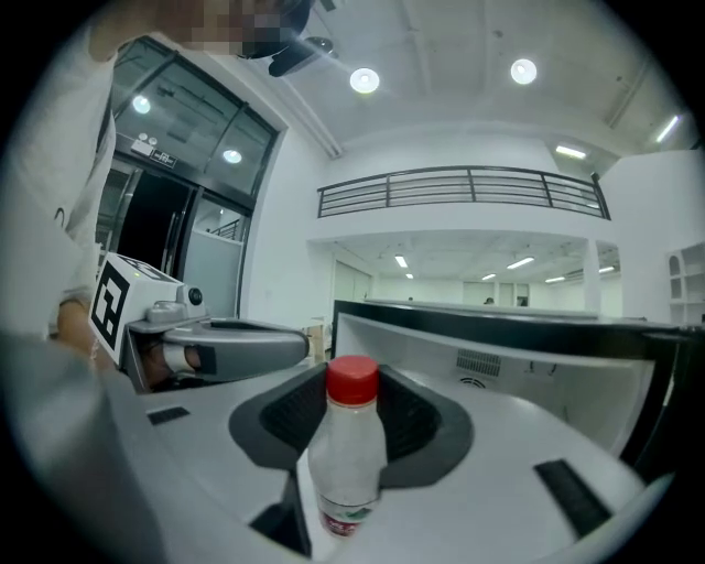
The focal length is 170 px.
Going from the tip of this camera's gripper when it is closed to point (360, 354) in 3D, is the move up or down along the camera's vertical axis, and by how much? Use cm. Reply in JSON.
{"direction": "down", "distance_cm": 8.9}

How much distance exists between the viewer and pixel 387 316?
0.21 meters

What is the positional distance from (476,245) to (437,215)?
49.63 inches

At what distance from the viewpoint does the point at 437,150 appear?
8.551 feet

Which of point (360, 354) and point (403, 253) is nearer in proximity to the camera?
point (360, 354)

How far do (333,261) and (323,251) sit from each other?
47.5cm

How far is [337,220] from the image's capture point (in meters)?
3.16

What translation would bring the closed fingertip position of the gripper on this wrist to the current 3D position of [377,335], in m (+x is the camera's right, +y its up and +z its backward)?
(0.054, -0.058, -0.234)

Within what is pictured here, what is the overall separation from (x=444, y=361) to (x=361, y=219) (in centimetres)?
294.4

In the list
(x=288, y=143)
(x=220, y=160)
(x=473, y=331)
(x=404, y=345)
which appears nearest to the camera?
(x=473, y=331)

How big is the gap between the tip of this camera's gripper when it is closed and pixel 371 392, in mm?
28

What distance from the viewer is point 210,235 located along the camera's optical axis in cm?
192.2

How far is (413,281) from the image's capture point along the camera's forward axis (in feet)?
20.19

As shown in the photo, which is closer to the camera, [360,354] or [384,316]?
[384,316]

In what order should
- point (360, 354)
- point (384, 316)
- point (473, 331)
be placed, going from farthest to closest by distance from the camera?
point (360, 354) → point (384, 316) → point (473, 331)

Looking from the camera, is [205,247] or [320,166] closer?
[205,247]

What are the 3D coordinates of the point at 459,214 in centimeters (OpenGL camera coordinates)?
(165.5, 108.9, -225.1)

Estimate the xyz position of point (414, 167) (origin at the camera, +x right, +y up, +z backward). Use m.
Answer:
(1.175, 2.270, -2.775)

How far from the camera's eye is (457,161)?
7.983ft

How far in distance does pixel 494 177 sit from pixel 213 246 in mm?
4765

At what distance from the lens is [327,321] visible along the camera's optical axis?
165.33 inches

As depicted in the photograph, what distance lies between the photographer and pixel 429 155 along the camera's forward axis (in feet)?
8.77

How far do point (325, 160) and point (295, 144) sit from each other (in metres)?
1.07

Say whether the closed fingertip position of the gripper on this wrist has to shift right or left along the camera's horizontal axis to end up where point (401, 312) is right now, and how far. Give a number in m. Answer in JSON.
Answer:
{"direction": "right", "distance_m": 0.062}

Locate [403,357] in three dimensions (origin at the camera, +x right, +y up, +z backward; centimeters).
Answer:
(12.3, -18.9, -39.0)

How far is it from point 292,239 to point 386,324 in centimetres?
321.4

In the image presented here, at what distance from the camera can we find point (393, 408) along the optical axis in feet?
0.25
